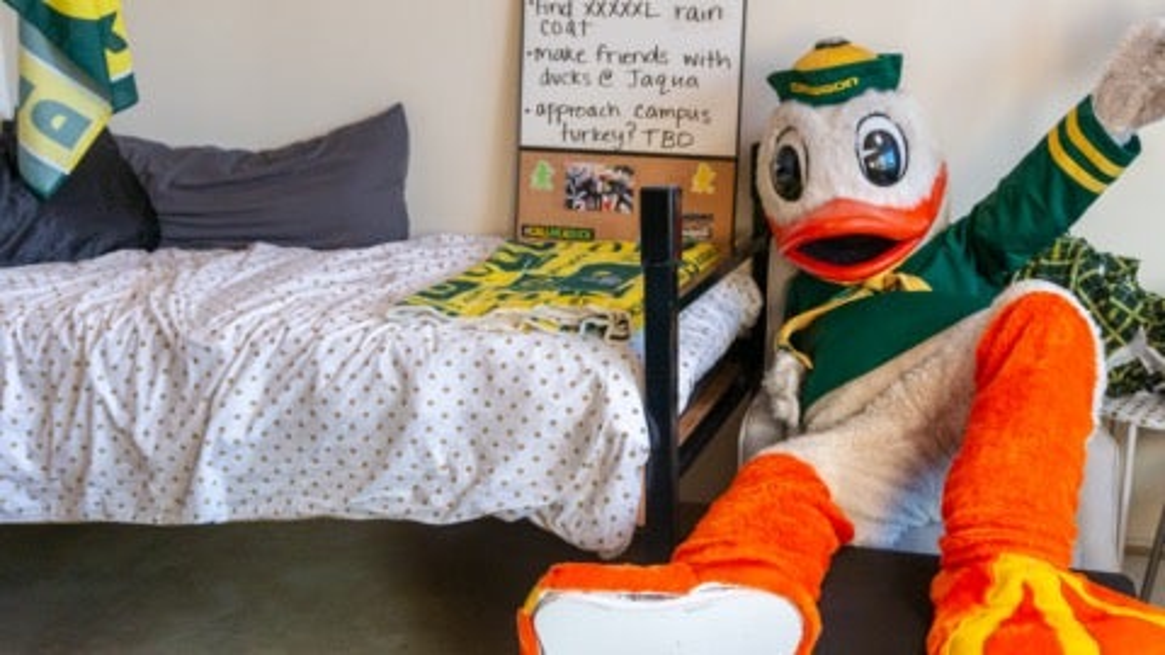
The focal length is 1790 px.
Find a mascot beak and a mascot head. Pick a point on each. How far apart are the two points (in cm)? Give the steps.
Mascot beak: at (860, 236), depth ≈ 369.1 cm
Mascot head: at (848, 166), depth ≈ 364.5 cm
Offset across the image ≈ 14.5 cm
Depth offset = 369.1 - 364.5 = 4.6 cm
Straight-line distance = √(offset across the image² + depth offset²) = √(14.5² + 4.6²) = 15.2 cm
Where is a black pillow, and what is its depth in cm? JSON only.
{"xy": [282, 188], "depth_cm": 436.2}
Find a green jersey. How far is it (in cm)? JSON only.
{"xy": [962, 255], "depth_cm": 382.0}
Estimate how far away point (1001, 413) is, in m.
3.188
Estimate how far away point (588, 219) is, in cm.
430.5
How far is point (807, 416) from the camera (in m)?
3.618
